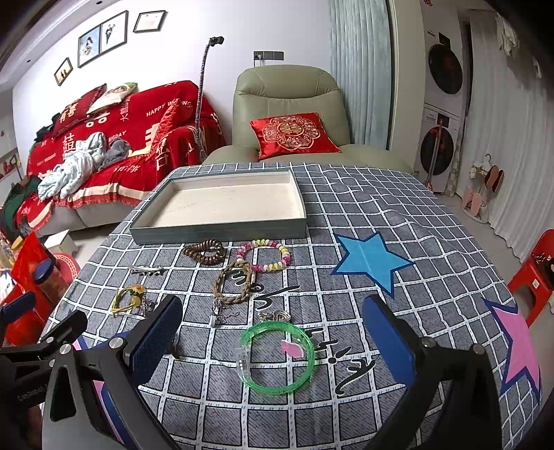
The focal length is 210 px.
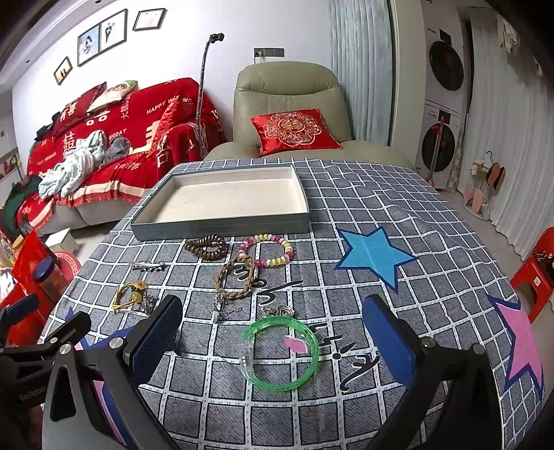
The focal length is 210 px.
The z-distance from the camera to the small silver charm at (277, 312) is 0.21 m.
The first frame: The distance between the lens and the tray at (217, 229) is 0.30 m.
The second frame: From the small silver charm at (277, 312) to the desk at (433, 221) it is 0.36 m.
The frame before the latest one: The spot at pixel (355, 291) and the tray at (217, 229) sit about 0.21 m from each other.
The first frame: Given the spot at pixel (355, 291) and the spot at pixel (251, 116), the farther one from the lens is the spot at pixel (251, 116).
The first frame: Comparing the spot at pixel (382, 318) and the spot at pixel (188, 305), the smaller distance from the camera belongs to the spot at pixel (382, 318).
